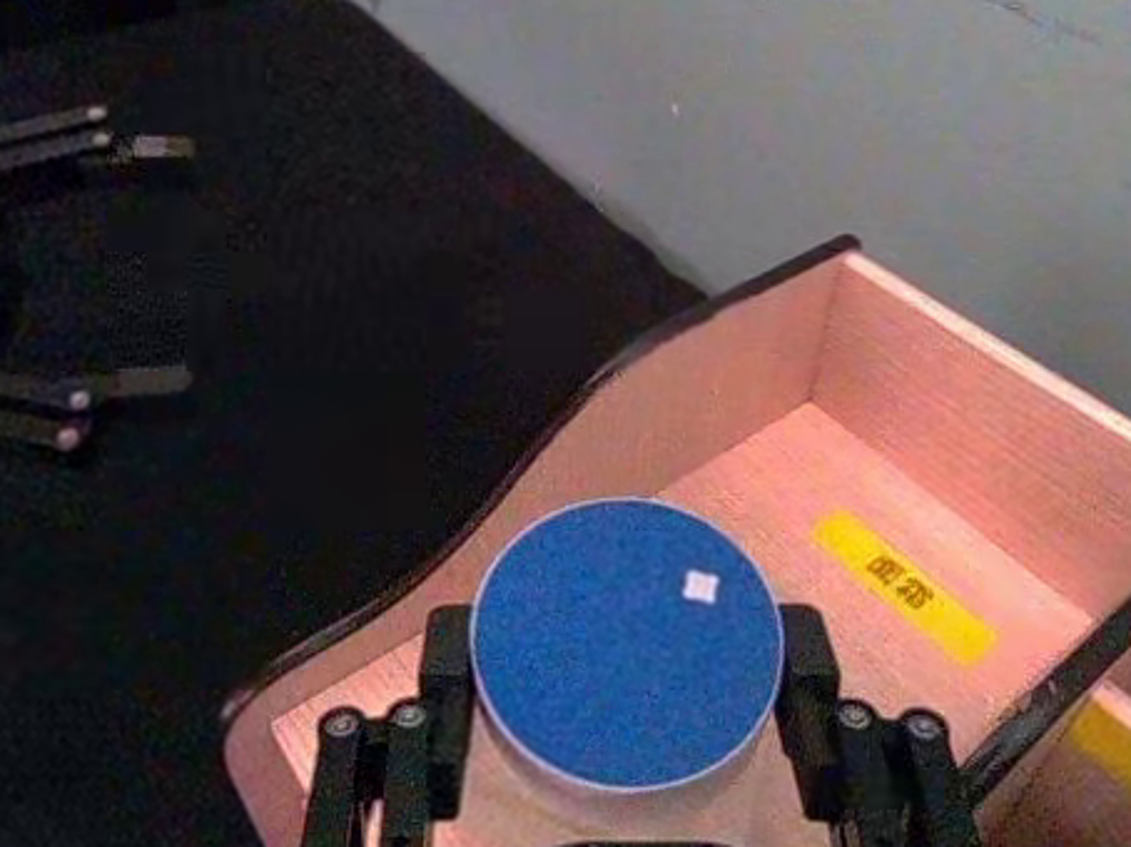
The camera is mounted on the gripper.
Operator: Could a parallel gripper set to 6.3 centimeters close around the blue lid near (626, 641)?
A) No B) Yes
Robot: B) Yes
